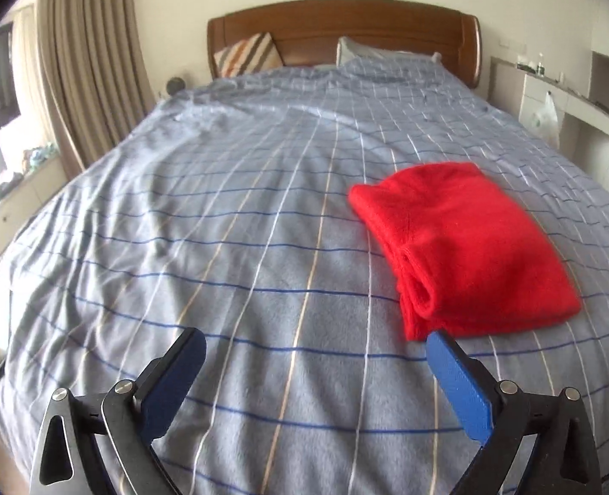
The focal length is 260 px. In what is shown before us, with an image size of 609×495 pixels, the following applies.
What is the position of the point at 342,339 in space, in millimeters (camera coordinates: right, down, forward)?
(29, 70, 192)

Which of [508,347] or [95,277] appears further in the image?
[95,277]

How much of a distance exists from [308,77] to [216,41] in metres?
0.932

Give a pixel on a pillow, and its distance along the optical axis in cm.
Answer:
[382, 55], 120.7 cm

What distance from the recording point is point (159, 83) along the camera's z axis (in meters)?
1.661

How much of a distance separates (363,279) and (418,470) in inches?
6.60

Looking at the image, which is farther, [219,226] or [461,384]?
[219,226]

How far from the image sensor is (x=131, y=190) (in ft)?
1.376

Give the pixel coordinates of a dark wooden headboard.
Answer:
(344, 25)

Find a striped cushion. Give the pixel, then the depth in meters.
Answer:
(249, 55), 1.327 meters

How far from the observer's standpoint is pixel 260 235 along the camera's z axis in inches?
11.50

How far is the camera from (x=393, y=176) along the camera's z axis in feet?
1.067

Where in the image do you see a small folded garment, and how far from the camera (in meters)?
(468, 252), 0.190 meters

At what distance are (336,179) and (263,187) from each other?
4.16 inches

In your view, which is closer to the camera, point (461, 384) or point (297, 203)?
point (461, 384)

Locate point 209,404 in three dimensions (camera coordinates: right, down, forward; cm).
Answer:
(-7.0, 11.4, 16.1)

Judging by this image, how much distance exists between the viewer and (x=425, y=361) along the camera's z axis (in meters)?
0.169

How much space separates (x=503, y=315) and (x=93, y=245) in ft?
1.682

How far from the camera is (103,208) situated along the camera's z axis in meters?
0.389

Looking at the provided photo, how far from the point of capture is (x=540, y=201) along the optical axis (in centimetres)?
30.7

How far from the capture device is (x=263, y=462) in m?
0.129
